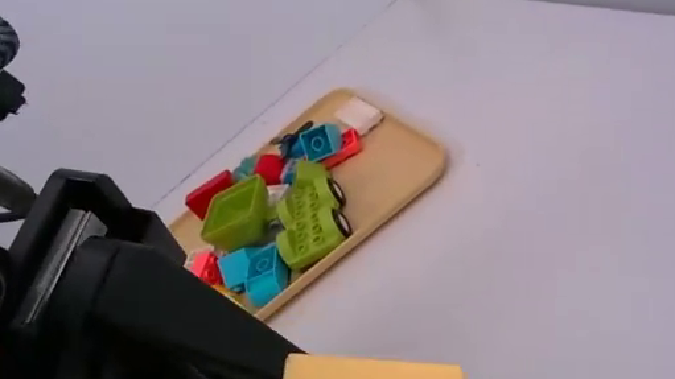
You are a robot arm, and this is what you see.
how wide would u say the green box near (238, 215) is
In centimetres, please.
7.3 centimetres
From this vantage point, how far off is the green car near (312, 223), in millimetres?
449 millimetres
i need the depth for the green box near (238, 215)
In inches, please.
19.7 inches
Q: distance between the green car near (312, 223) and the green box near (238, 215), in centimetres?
8.8 centimetres
